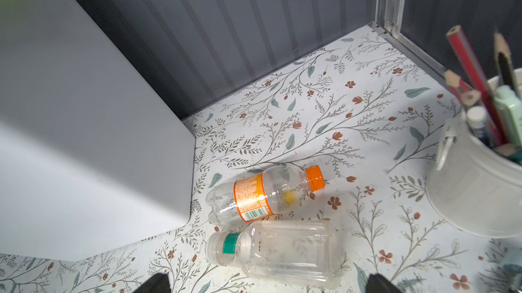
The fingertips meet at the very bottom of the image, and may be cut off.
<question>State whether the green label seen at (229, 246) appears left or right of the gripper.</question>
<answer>left</answer>
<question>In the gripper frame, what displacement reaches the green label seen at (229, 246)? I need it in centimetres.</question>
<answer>left 4.5 cm / down 10.3 cm / forward 11.9 cm</answer>
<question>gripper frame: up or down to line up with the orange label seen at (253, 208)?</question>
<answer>down</answer>
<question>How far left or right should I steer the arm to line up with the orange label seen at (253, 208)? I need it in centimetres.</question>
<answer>left 1.6 cm</answer>
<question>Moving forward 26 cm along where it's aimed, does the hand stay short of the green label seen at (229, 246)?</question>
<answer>no</answer>
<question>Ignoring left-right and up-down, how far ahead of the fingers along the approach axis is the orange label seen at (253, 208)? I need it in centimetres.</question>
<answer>14.5 cm</answer>
